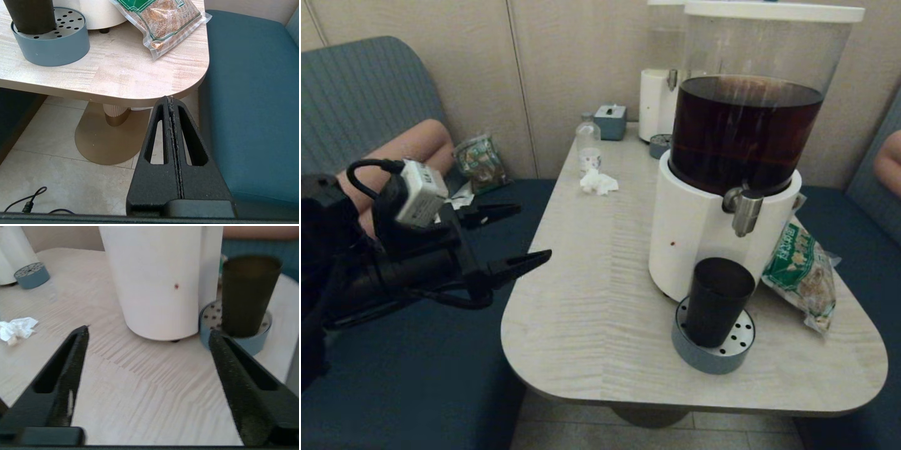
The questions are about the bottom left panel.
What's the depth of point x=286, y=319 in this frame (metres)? about 0.453m
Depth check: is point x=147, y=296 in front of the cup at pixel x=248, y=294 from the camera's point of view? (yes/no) no
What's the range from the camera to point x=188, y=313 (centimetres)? about 39.1cm
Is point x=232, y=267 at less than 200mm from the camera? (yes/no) no
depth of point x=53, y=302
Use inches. about 25.9in
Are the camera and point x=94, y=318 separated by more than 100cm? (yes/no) no
